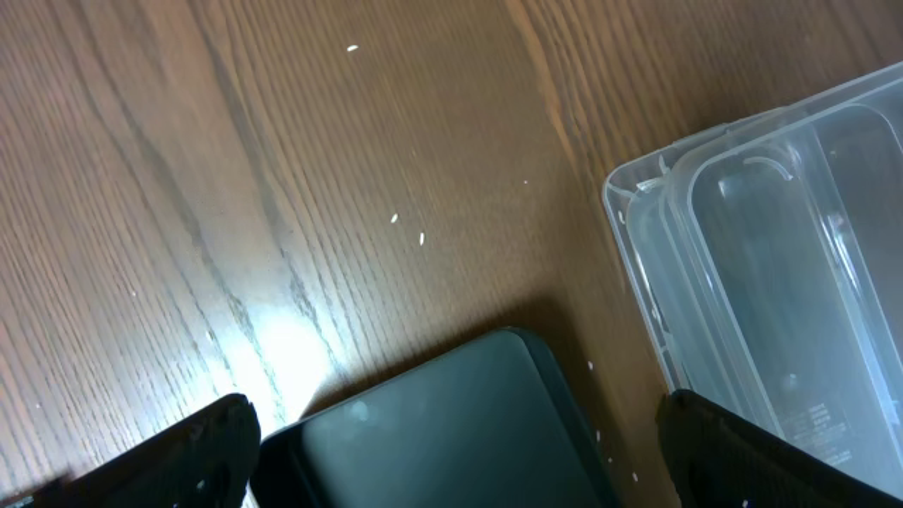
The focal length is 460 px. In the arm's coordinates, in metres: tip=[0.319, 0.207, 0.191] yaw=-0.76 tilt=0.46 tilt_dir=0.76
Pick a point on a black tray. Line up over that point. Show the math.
Black tray: pixel (439, 422)
Where the gripper would land: (444, 308)
Error right in the image ≈ -0.003 m
Error up in the image ≈ -0.074 m
Image right, in the arm's axes = (cos(yaw), sin(yaw)) = (cos(-0.76), sin(-0.76)) = (0.725, -0.689)
Image up, in the arm's axes = (-sin(yaw), cos(yaw)) = (0.689, 0.725)
Move = error right · image right + error up · image up = -0.003 · (0.725, -0.689) + (-0.074) · (0.689, 0.725) = (-0.053, -0.052) m
New position = tip + move = (0.319, 0.207) + (-0.053, -0.052) = (0.266, 0.155) m
Distance to move = √((-0.053)² + (-0.052)²) = 0.074 m
Already lined up (within 0.02 m)? 0.074 ≥ 0.02, so no
